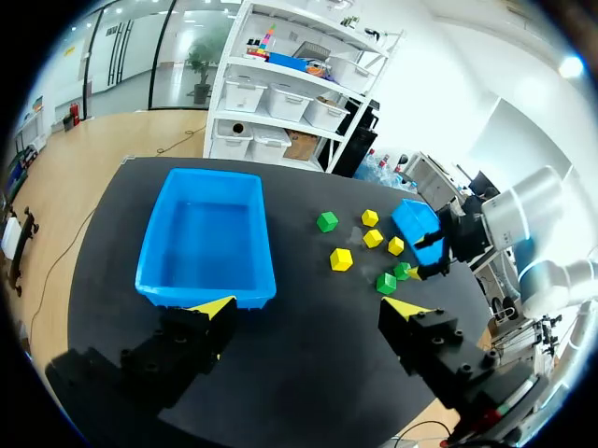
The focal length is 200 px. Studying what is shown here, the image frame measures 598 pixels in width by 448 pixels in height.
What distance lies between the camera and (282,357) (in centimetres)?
22.5

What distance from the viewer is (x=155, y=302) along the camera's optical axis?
0.18m

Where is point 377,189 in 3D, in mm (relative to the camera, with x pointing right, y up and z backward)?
(260, 147, -693)

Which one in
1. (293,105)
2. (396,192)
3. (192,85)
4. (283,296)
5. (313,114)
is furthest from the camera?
(192,85)

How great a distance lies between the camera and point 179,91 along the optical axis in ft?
6.24

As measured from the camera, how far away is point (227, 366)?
188mm

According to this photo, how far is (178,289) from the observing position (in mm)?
171

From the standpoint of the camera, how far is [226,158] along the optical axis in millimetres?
1403

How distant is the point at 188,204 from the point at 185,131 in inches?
83.29

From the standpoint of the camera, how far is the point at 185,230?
28.9 centimetres

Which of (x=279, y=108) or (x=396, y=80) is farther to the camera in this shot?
(x=396, y=80)

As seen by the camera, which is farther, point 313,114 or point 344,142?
point 344,142

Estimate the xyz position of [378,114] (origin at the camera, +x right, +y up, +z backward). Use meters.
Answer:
(0.720, 1.163, -1.671)

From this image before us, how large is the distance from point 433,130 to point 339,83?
1.80 metres

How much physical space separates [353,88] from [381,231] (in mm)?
1320

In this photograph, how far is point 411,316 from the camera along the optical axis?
7.4cm

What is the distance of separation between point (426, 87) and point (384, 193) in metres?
2.21

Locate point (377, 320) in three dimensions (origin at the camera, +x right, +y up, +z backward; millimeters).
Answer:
(127, -171, -320)

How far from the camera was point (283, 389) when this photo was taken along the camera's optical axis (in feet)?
0.63

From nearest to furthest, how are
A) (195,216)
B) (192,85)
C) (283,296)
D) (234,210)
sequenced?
(283,296)
(195,216)
(234,210)
(192,85)

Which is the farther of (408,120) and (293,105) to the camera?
(408,120)

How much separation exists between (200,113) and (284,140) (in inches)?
68.30

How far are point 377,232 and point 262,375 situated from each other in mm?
382
